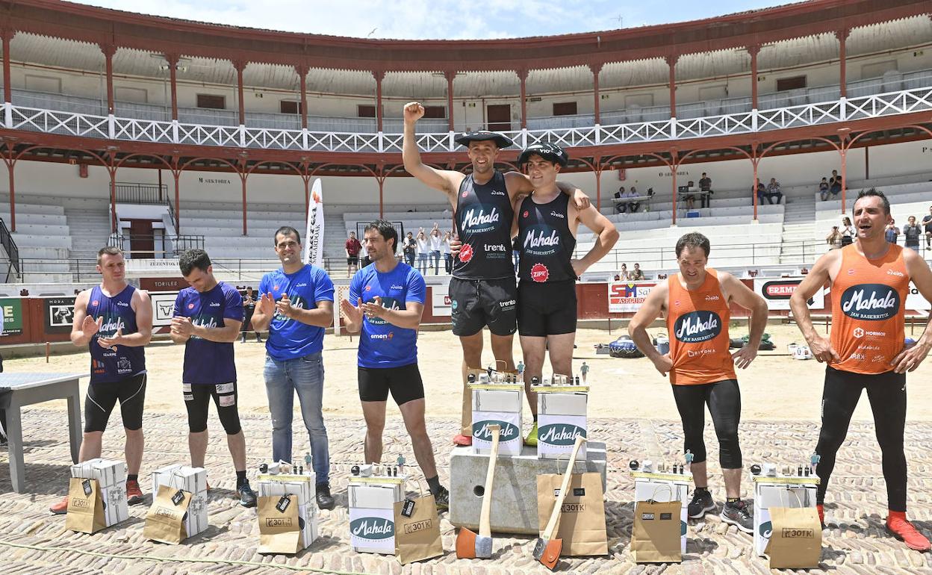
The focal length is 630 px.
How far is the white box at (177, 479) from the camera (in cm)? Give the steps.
Edges: (152, 478), (206, 479)
Actual size ~ 39.0 cm
Apparent size = sqrt((206 - 152)**2 + (479 - 478)**2) = 54 px
Depth = focal length * actual size / apparent size = 630 * 39.0 / 54 = 455.0 cm
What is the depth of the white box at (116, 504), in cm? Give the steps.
Edges: (112, 484), (118, 524)
Actual size ~ 29.8 cm
Apparent size = sqrt((118 - 112)**2 + (524 - 484)**2) = 40 px
Depth = focal length * actual size / apparent size = 630 * 29.8 / 40 = 469.4 cm
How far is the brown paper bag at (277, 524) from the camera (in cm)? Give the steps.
Edges: (279, 495), (279, 554)
Actual size ~ 39.2 cm
Apparent size = 554 - 495 = 59 px
Depth = focal length * actual size / apparent size = 630 * 39.2 / 59 = 418.6 cm
